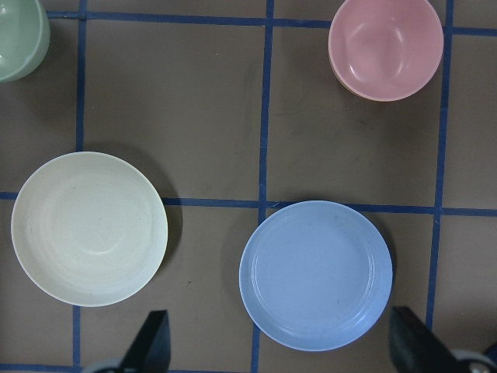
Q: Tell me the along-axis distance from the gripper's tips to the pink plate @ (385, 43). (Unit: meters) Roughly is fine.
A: ~0.33 meters.
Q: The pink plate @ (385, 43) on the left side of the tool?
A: No.
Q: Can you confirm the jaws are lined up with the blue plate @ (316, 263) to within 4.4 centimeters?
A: No.
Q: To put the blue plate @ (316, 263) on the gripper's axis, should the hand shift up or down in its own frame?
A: Down.
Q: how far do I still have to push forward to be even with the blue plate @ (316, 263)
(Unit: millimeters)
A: ~327 millimeters.
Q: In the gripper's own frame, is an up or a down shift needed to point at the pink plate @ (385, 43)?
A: Up.
